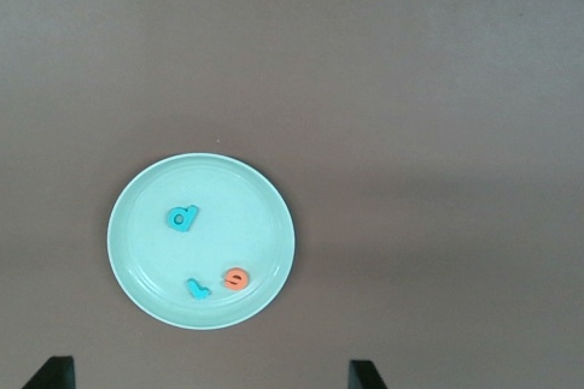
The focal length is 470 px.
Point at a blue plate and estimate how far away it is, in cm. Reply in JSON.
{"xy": [199, 231], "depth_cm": 51.4}
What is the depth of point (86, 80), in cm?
47.3
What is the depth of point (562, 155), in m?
0.503
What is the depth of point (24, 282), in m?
0.528
